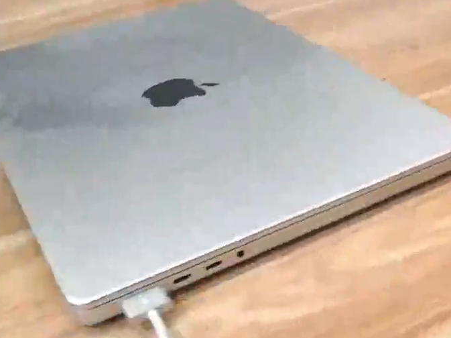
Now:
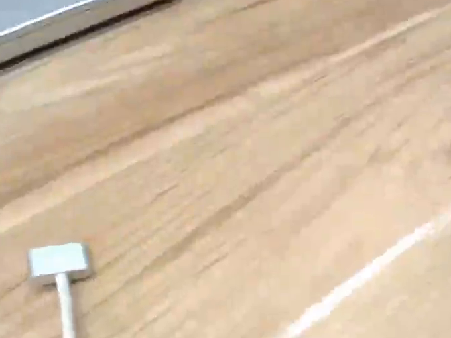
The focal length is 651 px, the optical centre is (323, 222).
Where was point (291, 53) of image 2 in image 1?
out of view
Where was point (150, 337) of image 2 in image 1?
out of view
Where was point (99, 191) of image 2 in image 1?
out of view
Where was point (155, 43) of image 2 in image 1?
out of view
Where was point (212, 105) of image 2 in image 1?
out of view
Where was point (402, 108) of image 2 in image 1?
out of view
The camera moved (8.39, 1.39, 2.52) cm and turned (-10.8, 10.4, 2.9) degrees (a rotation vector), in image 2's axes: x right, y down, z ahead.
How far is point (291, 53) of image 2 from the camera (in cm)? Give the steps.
Match in image 1: out of view, so can't triangulate
Depth by eye: about 29.5 cm
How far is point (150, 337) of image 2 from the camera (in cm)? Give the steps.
Match in image 1: out of view, so can't triangulate
Depth by eye: about 19.1 cm
